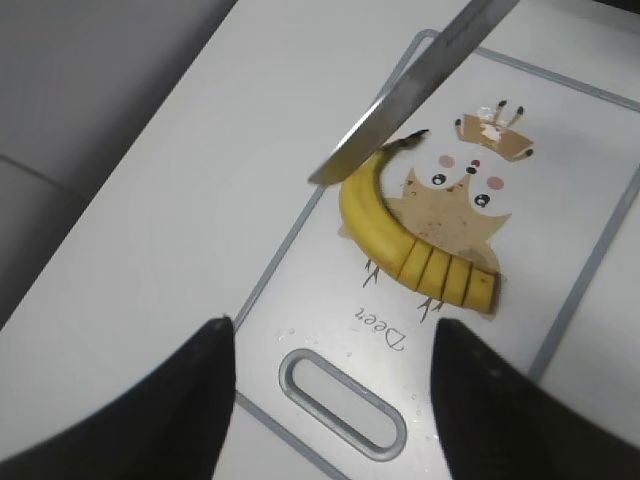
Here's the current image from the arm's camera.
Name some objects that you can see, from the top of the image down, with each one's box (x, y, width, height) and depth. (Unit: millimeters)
white cutting board: [237, 52, 403, 428], 382 mm
yellow banana: [340, 130, 159, 183], 366 mm

